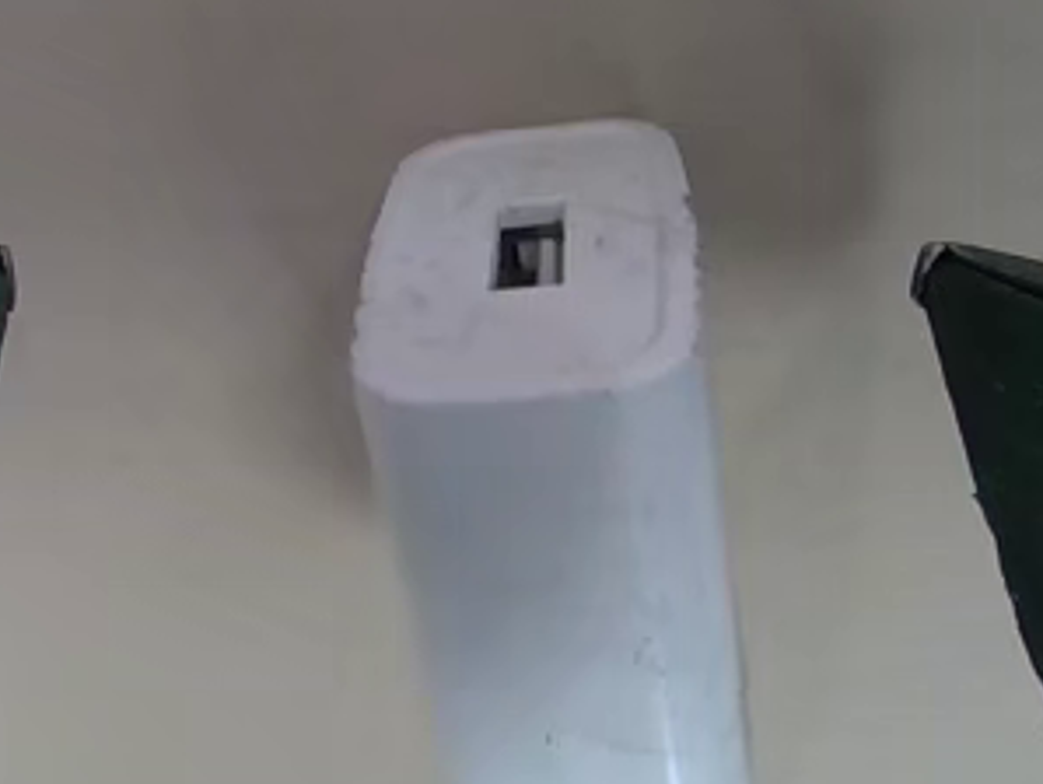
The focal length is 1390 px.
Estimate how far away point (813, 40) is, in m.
0.108
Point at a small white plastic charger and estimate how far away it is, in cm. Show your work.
Location: (551, 505)
Edge pixels: (393, 535), (720, 501)
Span in pixels = sqrt((720 - 393)**2 + (535 - 501)**2) = 329 px
Physical span ~ 2.3 cm
Distance = focal length * physical span / span in pixels = 1390 * 2.3 / 329 = 9.7 cm
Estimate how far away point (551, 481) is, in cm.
9.4
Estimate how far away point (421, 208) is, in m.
0.106
